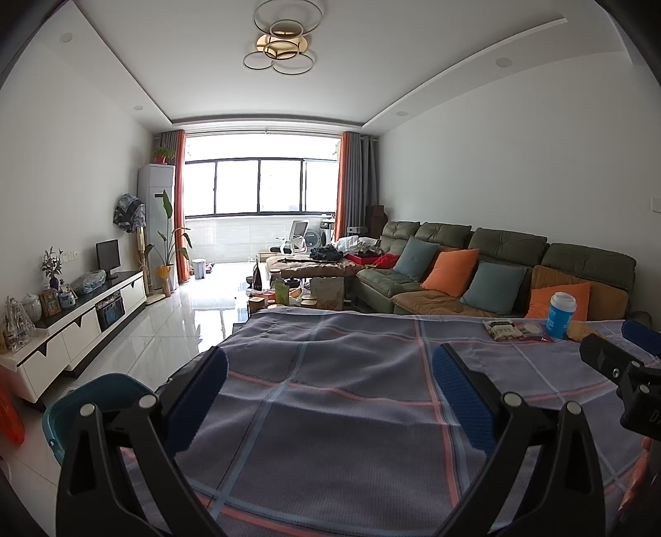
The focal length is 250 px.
How far away does pixel (x=347, y=189) sit from the point where this was shot?

3.49 m

From the camera's point of view, is pixel (x=236, y=172) or pixel (x=363, y=105) farther away?

pixel (x=236, y=172)

Along the camera's optical axis, how much farther is pixel (x=379, y=219) than pixel (x=419, y=193)?

0.69 m

Measure the straight-line distance from pixel (x=236, y=172) to pixel (x=347, y=189).

2.26 m

How far back from the lens is pixel (x=208, y=235)?

4.23 m

How far off is pixel (x=367, y=117) from whoever took this picture?

2.92 m

Please estimate how far pixel (x=419, y=193) lies from pixel (x=367, y=117).

1.33 m

